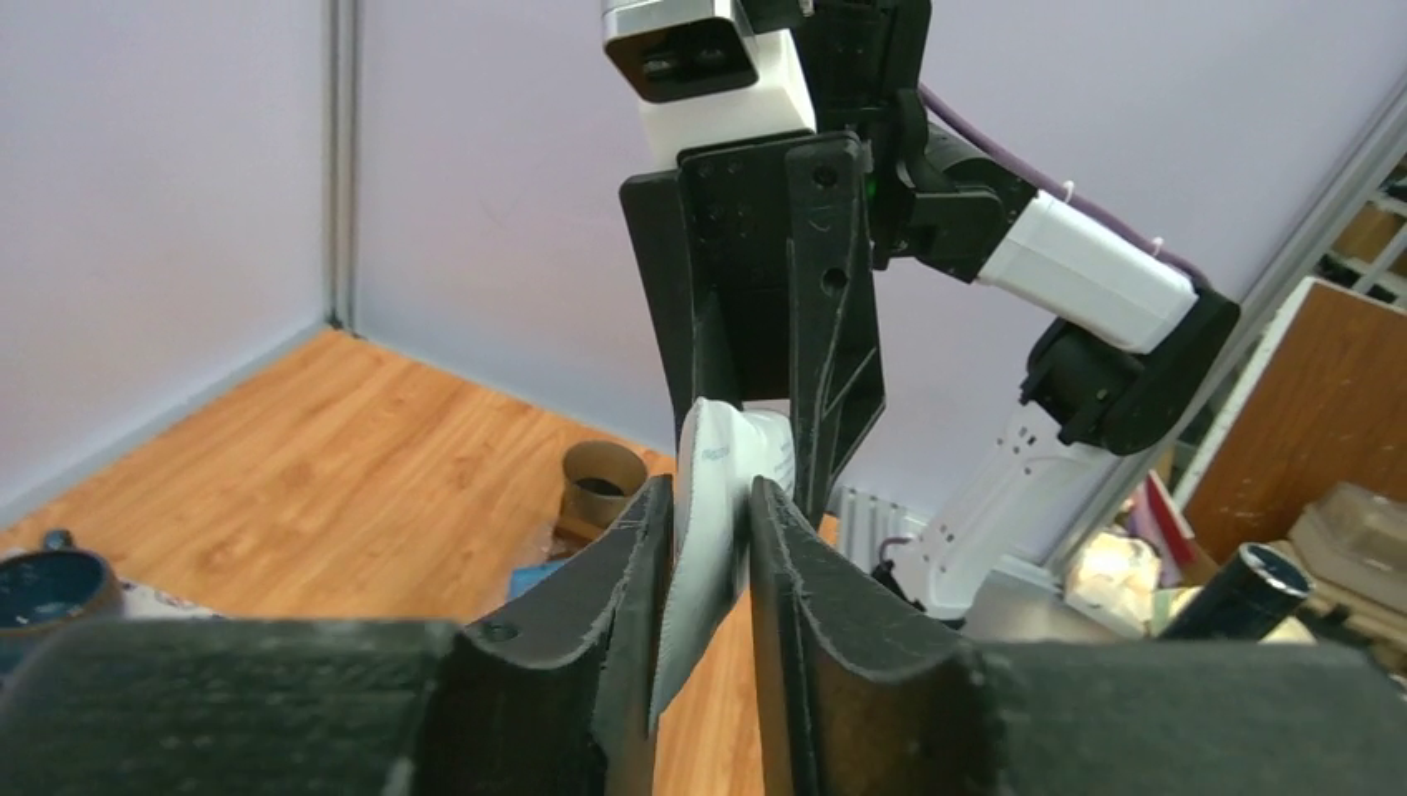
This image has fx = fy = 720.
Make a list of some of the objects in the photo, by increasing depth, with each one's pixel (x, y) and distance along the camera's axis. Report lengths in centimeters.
dark blue teapot: [55, 586], 51.3 cm
black cylindrical can: [1258, 587], 69.8 cm
brown wooden board: [347, 476], 73.3 cm
clear plastic container: [1354, 539], 195.5 cm
brown wooden board: [1328, 408], 206.1 cm

